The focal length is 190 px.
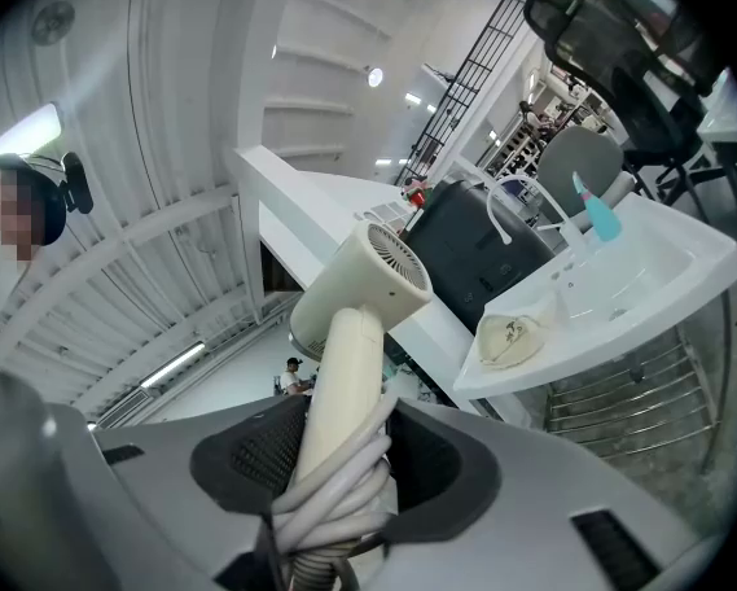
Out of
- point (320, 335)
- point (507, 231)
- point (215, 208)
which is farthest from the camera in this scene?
point (215, 208)

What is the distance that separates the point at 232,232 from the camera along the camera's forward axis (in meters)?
1.943

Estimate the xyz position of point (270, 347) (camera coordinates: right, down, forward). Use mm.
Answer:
(-2284, 1229, 4112)

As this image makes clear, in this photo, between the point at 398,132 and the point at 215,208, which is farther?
the point at 398,132

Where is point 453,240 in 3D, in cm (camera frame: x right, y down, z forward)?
(41.8, -26.7, 90.7)

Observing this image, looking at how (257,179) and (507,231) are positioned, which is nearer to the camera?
(507,231)

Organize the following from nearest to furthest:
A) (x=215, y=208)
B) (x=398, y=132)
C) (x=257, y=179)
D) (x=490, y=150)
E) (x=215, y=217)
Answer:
(x=257, y=179)
(x=215, y=208)
(x=215, y=217)
(x=490, y=150)
(x=398, y=132)

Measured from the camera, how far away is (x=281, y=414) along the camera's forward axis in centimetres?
7.2

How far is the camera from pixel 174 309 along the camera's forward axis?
6.058ft

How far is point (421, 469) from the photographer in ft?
0.219

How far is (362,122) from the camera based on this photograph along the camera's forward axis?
4.468 m

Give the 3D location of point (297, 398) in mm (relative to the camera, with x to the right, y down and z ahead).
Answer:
(-35, 52, 87)

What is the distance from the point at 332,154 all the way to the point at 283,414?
6130 mm

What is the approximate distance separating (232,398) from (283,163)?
14.621 feet

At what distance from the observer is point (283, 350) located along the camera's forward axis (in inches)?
164.46

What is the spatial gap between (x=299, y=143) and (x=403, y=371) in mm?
5425

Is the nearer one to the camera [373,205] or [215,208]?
[215,208]

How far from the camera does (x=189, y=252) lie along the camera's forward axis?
168.2 cm

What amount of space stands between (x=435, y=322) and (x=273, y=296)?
350.1 centimetres

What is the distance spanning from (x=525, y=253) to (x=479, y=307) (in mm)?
349

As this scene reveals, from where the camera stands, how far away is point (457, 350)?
895mm

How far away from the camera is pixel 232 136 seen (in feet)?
3.444

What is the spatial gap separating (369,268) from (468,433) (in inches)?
3.37
